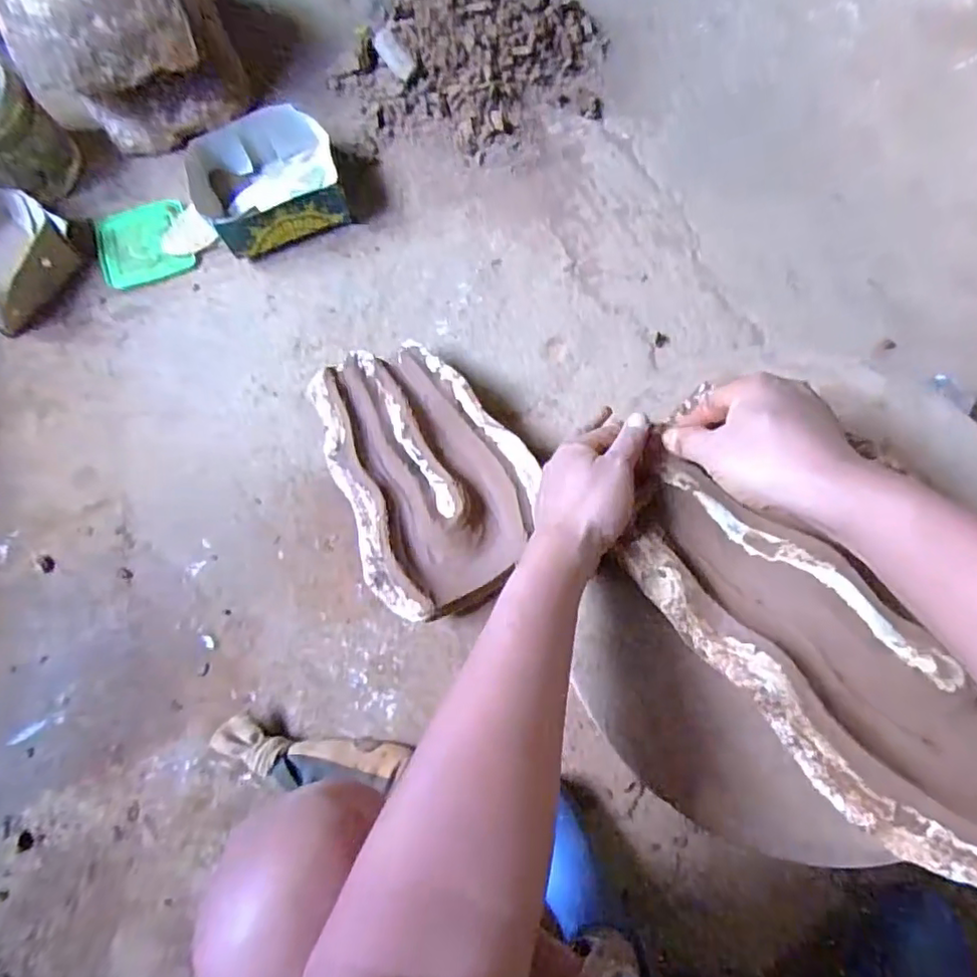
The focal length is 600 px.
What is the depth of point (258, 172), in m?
0.872
